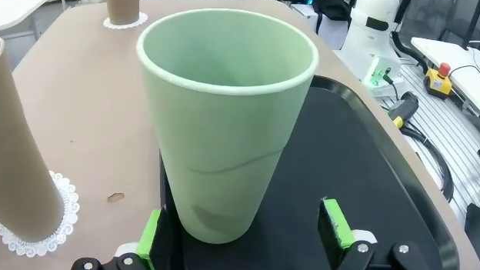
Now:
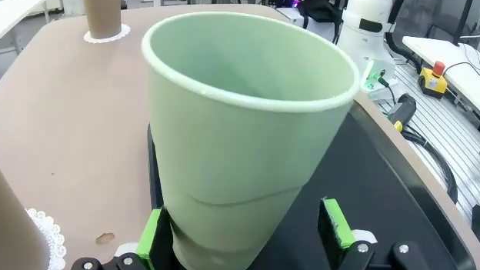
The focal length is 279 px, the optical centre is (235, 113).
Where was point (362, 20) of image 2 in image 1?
[369, 18]
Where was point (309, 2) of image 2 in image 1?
[324, 0]
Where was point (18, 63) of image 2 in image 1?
[40, 45]
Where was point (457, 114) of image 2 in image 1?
[460, 115]
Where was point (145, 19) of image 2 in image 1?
[162, 9]
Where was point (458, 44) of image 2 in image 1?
[466, 48]
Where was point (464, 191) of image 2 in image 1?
[460, 190]
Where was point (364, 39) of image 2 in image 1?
[370, 37]
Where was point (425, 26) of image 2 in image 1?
[439, 30]
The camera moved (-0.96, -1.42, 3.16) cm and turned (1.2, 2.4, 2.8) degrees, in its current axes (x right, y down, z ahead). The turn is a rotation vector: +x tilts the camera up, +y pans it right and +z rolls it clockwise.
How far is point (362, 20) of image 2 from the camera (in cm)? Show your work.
Same point in image 1: (369, 18)
Lens distortion: too large to triangulate
Estimated depth: about 56.8 cm
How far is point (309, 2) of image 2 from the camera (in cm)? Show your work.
Same point in image 1: (324, 0)
Lens distortion: too large to triangulate
Estimated depth: about 192.6 cm
